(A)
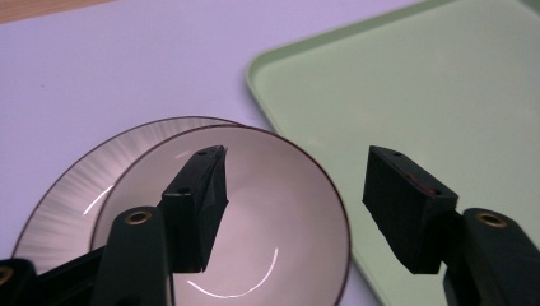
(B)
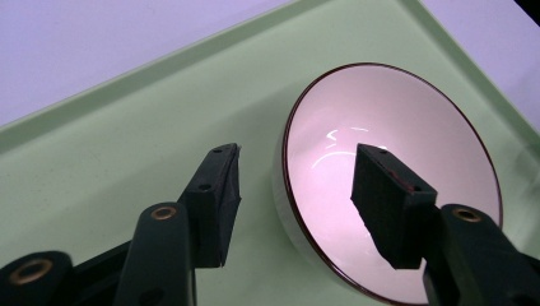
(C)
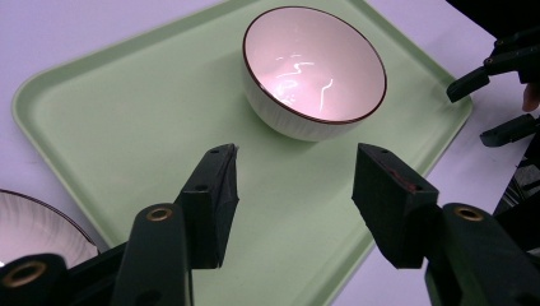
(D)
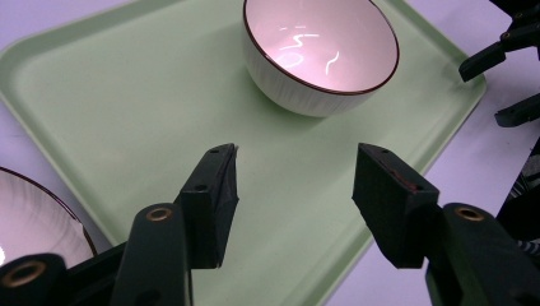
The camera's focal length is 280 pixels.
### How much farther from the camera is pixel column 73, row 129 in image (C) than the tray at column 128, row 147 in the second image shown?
47 millimetres

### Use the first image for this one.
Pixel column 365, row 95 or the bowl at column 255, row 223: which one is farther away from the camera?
pixel column 365, row 95

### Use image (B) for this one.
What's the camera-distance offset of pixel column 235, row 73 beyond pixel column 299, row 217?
~90 millimetres

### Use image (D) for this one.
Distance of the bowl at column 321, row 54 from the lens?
~242 millimetres

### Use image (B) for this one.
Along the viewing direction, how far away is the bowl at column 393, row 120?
~167 millimetres

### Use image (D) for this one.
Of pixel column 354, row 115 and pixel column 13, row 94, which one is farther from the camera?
pixel column 354, row 115

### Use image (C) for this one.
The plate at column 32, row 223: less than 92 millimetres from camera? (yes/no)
no

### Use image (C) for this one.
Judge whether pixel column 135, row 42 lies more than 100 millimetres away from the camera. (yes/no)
yes

